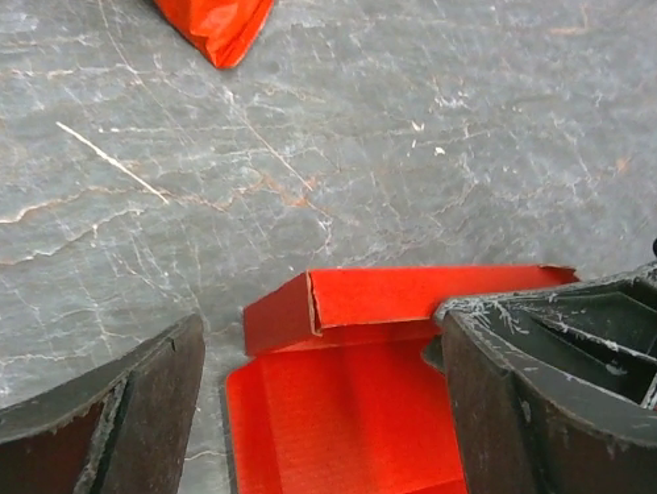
### Can you see whether the surface at (377, 74) or the surface at (263, 447) is farther from the camera?
The surface at (377, 74).

### Give me the direct distance from the paper box located at (348, 420) to the surface at (346, 308). Roughly is fine.
92 millimeters.

### How far does the camera sit from the surface at (231, 247)? Roughly is fine.
281 millimeters.

### Along the viewing direction, how far away is the surface at (411, 391)? Roughly is fine.
288 millimeters.

